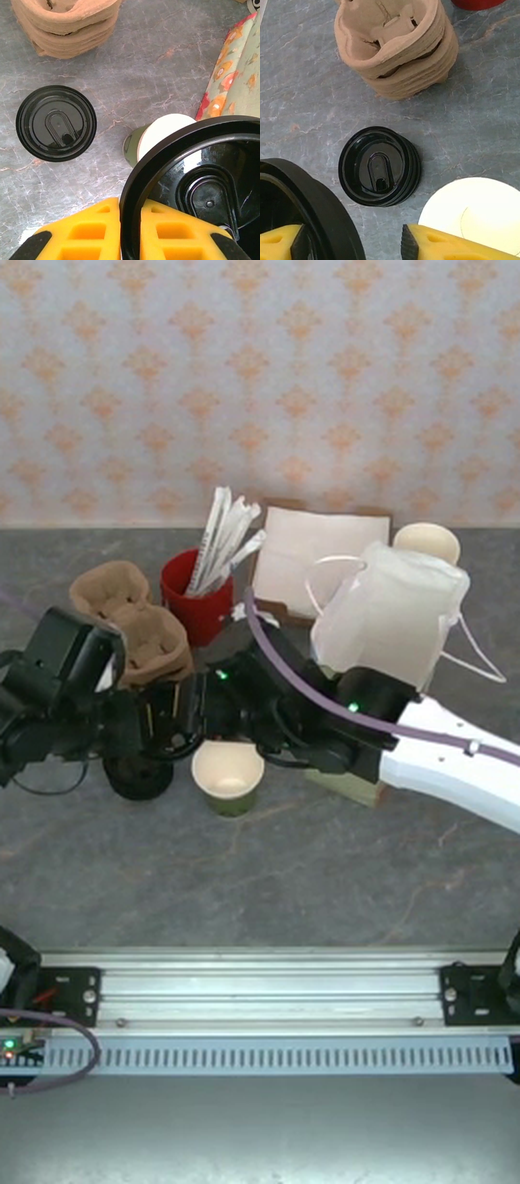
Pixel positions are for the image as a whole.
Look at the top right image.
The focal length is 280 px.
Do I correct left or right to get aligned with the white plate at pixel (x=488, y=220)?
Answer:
The white plate at pixel (x=488, y=220)? right.
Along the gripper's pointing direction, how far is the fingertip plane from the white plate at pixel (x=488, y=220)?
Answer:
About 14.7 centimetres, forward only.
